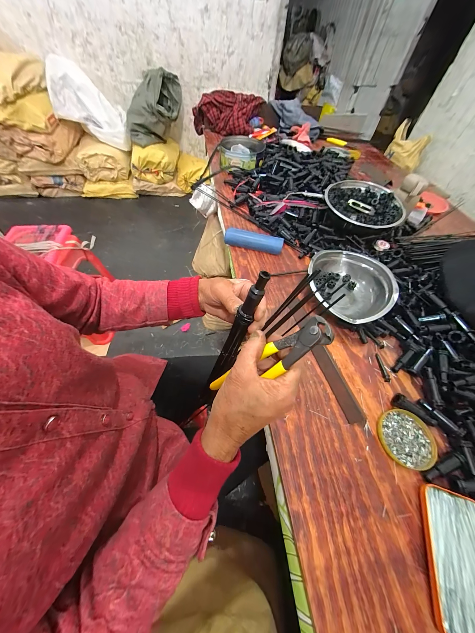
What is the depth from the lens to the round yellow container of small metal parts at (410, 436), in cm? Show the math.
Edges: (407, 410), (407, 468)
True span across the line of sight ≈ 9.5 cm
Span in the image = 468 - 410 = 58 px
Focal length ≈ 210 px
Distance = focal length · true span / span in the image = 210 · 9.5 / 58 = 34.4 cm
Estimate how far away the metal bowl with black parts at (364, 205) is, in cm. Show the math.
Edges: (324, 192), (405, 216)
True span across the line of sight ≈ 25.4 cm
Span in the image = √((405 - 324)² + (216 - 192)²) = 84 px
Distance = focal length · true span / span in the image = 210 · 25.4 / 84 = 63.5 cm
